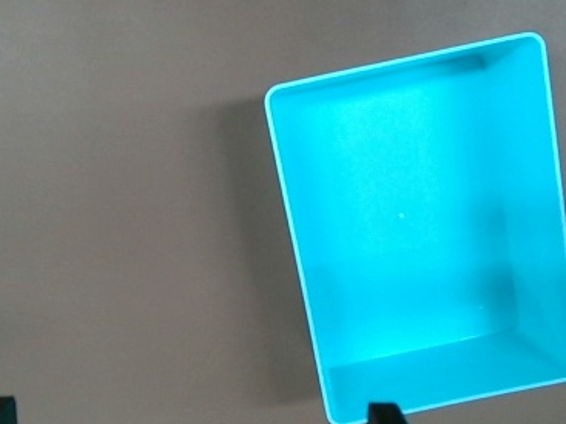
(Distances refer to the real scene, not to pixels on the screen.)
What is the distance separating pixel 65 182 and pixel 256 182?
19.6 cm

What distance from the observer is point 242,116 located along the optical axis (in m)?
0.598

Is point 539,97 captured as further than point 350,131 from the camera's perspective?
No

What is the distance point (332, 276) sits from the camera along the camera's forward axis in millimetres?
634

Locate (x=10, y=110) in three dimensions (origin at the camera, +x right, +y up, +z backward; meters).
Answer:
(-0.274, 0.102, -0.575)

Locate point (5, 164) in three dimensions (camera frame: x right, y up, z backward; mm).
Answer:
(-283, 49, -585)

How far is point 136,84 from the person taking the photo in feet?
1.910

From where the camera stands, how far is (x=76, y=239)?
606 mm

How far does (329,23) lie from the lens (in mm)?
588

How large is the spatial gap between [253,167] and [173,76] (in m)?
0.121

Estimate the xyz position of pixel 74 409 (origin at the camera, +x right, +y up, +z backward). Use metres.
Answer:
(-0.228, -0.216, -0.641)

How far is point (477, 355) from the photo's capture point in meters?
0.629

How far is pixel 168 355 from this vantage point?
0.639 metres

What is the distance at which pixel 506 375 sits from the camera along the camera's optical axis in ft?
1.938

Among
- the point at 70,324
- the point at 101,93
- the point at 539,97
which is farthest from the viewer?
the point at 70,324

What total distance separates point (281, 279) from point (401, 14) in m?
0.294

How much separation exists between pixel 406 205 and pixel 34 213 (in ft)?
1.258

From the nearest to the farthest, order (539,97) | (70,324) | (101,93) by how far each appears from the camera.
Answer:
1. (539,97)
2. (101,93)
3. (70,324)

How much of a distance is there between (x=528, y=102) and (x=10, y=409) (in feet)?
1.723

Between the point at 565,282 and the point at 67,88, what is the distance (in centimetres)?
50.8

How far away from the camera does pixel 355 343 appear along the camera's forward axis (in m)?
0.650

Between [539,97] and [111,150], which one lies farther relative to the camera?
[111,150]

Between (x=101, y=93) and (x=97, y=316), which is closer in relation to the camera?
(x=101, y=93)
